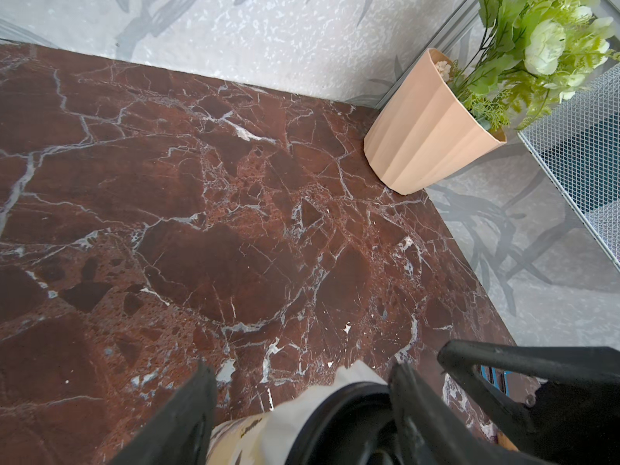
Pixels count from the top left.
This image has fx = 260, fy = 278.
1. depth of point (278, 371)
roughly 10.5 inches
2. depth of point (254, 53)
roughly 17.1 inches
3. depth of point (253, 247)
roughly 12.3 inches
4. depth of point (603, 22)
roughly 13.7 inches
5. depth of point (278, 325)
roughly 11.3 inches
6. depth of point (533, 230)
roughly 22.3 inches
